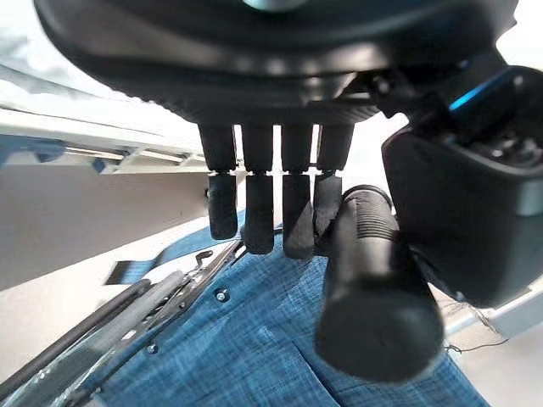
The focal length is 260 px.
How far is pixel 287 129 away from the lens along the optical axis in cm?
9.0

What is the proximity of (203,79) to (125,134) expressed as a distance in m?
0.371

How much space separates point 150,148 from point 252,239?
1.226 feet

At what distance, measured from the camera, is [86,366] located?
155 millimetres

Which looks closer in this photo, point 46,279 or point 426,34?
point 426,34

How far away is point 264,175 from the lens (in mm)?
107

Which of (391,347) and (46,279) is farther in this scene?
(46,279)

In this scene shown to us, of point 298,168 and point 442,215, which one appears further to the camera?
point 298,168

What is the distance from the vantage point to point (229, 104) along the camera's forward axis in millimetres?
70

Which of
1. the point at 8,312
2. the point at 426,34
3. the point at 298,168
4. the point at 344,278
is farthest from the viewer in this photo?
the point at 8,312

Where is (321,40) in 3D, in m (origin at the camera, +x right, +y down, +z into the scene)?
(0.007, -0.034, 0.050)

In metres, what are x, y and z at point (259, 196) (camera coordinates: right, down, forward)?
(-0.011, -0.008, 0.111)

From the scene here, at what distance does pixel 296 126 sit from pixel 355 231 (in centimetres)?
4.2

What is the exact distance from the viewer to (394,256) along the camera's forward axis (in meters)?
0.074

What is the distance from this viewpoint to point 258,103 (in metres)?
0.070

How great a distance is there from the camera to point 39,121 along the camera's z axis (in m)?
0.259

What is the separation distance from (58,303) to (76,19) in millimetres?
766

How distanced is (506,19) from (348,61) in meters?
0.030

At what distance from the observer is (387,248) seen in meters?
0.077

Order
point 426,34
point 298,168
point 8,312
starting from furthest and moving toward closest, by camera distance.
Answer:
point 8,312 > point 298,168 > point 426,34

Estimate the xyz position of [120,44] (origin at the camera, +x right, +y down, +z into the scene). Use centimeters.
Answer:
(-3.3, -3.4, 5.2)

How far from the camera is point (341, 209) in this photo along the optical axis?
109mm

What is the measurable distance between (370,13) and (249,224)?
8.8cm
